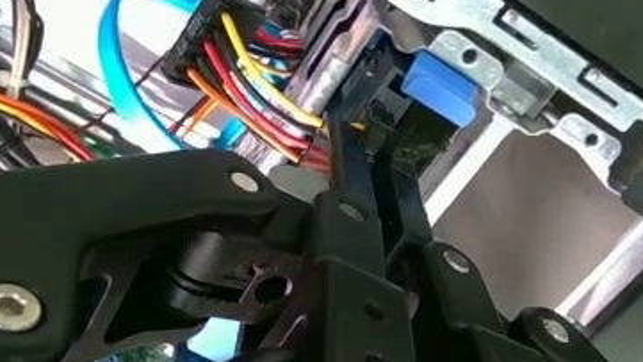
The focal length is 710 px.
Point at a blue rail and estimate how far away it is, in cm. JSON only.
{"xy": [442, 88], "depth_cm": 15.3}
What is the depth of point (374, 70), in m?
0.164
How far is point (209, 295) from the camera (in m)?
0.112
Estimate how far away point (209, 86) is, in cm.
17.0
